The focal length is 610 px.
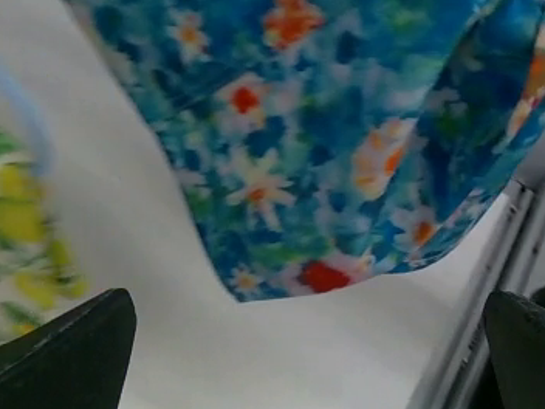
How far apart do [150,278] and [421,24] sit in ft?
1.37

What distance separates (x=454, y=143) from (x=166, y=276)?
1.286 ft

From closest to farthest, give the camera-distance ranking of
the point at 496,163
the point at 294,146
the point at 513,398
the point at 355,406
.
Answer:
1. the point at 513,398
2. the point at 496,163
3. the point at 294,146
4. the point at 355,406

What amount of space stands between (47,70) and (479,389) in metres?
0.55

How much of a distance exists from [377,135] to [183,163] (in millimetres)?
111

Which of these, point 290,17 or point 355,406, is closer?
point 290,17

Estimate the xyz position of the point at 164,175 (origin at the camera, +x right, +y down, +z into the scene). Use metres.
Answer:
(-0.107, -0.028, 0.619)

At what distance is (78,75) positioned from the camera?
0.67m

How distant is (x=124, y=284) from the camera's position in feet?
1.79

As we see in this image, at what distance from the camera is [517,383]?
12.5 centimetres

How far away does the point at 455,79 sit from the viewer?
199 millimetres

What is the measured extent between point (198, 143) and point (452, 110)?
11.9 cm

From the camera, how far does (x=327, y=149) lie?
22.9 centimetres

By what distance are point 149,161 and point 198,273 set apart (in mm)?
135

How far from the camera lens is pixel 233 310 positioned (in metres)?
0.55

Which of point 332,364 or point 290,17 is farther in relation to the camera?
point 332,364

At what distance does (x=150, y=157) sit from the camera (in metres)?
0.63

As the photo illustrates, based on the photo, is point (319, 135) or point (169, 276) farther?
point (169, 276)

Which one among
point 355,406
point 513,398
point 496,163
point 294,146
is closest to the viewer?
point 513,398

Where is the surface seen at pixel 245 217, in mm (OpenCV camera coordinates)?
(-12, 6, 276)

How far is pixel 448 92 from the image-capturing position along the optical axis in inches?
8.02

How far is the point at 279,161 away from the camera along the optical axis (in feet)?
0.82

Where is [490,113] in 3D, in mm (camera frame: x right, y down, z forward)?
(71, -30, 193)
